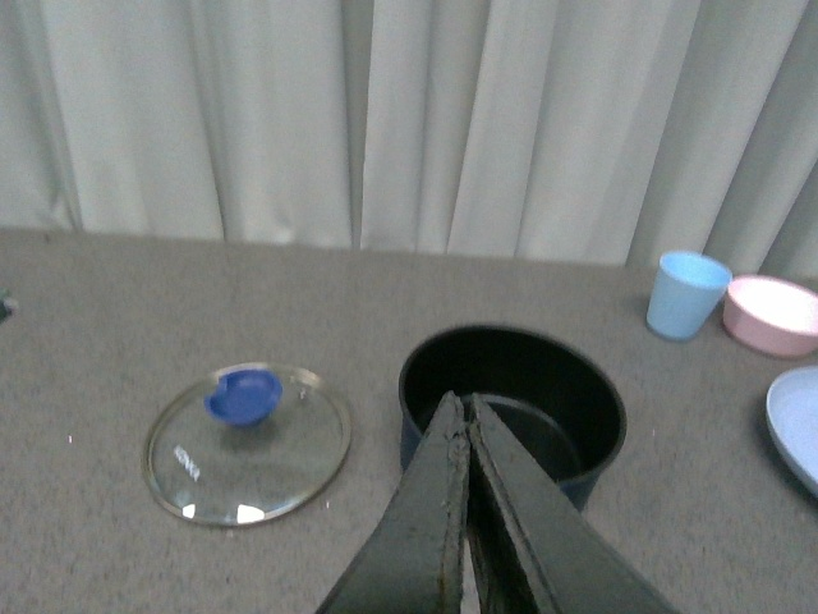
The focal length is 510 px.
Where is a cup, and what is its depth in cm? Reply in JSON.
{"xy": [680, 288], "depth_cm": 56.2}
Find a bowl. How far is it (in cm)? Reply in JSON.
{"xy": [776, 333], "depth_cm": 56.7}
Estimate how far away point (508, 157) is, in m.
0.64
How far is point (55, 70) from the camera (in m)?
0.60
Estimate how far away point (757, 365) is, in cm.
57.1
